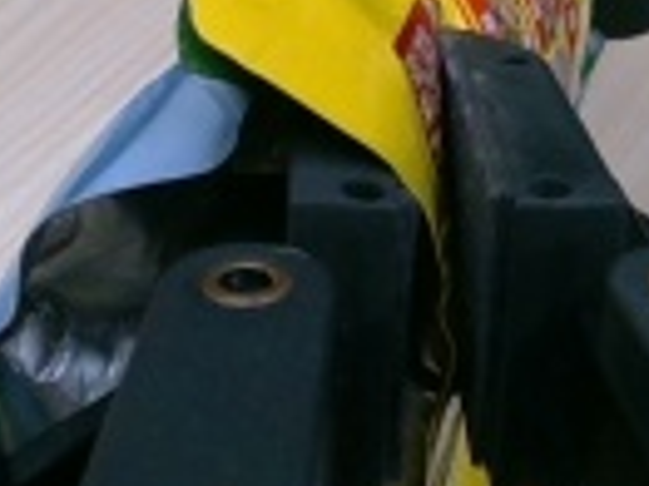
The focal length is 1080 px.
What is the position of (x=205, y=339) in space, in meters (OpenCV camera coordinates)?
(-0.008, 0.006, 0.070)

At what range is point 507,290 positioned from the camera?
8.2cm

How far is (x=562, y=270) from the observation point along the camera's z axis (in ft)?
0.27

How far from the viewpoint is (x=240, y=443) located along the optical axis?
0.06 m

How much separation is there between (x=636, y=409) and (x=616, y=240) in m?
0.01

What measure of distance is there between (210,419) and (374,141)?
1.48 inches

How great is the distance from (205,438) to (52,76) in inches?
15.00

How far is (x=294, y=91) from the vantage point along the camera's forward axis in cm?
9.3

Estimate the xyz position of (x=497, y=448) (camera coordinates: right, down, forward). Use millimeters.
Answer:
(14, 16, 86)

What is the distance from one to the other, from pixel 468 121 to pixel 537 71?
1.4 cm

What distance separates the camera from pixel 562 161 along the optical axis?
0.285 ft

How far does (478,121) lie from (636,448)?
3.2cm

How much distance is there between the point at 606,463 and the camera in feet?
0.27

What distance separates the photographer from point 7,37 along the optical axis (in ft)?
1.43

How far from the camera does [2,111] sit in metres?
0.41

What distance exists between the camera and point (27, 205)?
38.2 cm

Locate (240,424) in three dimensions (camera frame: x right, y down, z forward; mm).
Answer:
(-5, 10, 63)

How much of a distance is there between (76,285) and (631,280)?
48 millimetres
